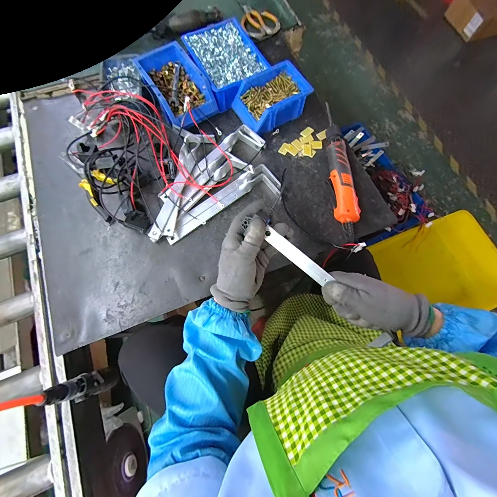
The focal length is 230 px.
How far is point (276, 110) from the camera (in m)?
0.496
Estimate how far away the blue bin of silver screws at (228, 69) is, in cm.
56.5
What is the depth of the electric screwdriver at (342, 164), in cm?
50.0
